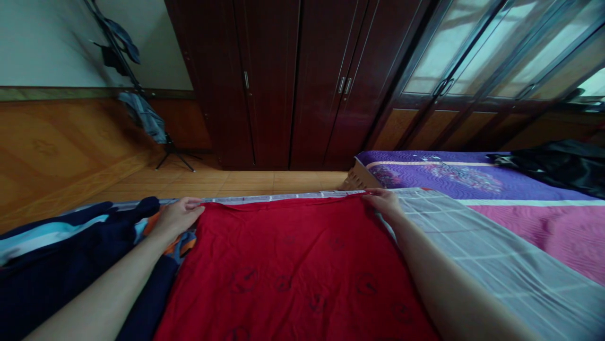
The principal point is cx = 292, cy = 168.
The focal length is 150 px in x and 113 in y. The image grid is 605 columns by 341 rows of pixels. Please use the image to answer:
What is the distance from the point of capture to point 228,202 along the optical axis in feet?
1.272

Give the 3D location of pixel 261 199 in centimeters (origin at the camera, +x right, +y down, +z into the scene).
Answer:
(-8.5, 11.0, 39.9)

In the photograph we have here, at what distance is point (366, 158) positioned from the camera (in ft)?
3.494

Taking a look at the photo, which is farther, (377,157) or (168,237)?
(377,157)

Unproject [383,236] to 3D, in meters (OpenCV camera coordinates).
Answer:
(0.185, 0.184, 0.300)

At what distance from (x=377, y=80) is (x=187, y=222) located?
1507 millimetres

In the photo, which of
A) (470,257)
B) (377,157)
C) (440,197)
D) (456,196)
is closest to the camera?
(470,257)

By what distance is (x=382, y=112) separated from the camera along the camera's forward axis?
126.2 cm

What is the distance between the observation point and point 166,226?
25.5 centimetres

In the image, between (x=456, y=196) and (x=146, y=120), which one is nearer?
(x=456, y=196)

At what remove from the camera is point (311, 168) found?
1.671 meters

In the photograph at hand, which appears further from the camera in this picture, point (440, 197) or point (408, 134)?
point (408, 134)

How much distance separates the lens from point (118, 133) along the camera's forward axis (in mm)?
1401

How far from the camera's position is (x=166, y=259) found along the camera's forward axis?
23.1 centimetres

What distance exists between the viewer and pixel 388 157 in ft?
3.451

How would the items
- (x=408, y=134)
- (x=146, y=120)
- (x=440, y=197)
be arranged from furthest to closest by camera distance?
(x=408, y=134)
(x=146, y=120)
(x=440, y=197)

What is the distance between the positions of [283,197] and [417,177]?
85.2 cm

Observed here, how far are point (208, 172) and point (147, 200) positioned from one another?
4.549 feet

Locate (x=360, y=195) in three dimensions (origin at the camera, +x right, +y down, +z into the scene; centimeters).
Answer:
(18.4, 9.9, 40.2)

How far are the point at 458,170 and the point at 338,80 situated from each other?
1.121m

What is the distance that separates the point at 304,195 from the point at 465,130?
1.872m

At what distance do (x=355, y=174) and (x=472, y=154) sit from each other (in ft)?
2.961

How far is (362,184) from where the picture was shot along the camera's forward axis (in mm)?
1068
